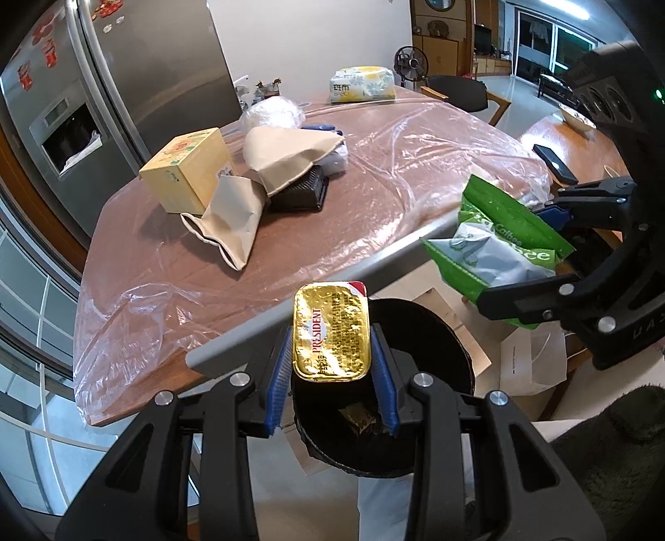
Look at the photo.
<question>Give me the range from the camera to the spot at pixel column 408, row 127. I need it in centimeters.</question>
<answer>Looks like 32.0 cm.</answer>
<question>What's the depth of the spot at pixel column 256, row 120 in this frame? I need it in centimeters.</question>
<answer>28.4 cm, roughly.</answer>
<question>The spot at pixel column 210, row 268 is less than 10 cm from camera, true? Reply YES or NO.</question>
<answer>NO</answer>
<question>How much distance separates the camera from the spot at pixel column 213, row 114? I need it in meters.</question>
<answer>0.825 m or so.</answer>
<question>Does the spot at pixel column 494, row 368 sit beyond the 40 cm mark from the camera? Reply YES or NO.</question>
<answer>YES</answer>
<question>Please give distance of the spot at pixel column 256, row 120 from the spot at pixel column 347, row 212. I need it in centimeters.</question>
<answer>I'd say 18.9 cm.</answer>
